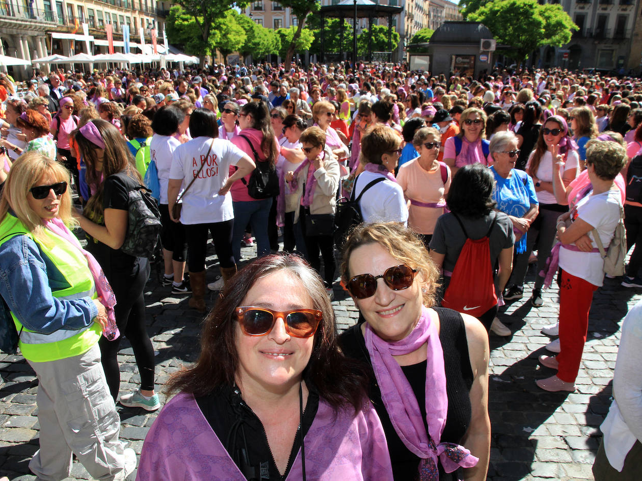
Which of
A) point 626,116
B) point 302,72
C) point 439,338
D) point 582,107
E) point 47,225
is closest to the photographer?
point 439,338

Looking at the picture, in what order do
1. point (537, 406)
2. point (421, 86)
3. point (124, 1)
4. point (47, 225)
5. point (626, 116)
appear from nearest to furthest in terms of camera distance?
point (47, 225), point (537, 406), point (626, 116), point (421, 86), point (124, 1)

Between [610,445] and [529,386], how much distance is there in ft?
5.87

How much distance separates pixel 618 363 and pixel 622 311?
3788mm

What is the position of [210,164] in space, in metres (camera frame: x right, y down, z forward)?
(-1.06, -0.73, 4.41)

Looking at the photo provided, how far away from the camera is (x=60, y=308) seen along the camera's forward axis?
229 centimetres

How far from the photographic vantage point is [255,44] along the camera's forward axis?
55975 mm

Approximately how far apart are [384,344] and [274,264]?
0.57 meters

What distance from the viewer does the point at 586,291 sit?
11.7 feet

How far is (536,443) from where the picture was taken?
3231 millimetres

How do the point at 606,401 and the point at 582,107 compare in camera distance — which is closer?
the point at 606,401

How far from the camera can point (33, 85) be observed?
51.5 ft

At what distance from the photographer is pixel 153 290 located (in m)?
5.56

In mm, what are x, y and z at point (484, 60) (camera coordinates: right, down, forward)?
(9140, -10082, 26069)

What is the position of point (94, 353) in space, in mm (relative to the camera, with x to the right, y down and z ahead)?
(-1272, 634, 2580)

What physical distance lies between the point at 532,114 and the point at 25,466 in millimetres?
6985

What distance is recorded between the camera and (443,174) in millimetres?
4559

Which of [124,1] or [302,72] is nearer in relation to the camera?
[302,72]

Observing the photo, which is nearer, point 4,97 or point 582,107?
point 582,107

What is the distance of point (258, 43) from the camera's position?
185 ft

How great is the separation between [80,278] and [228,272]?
92.7 inches

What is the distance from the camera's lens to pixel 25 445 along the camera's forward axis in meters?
3.15

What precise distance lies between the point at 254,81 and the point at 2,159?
17671 millimetres
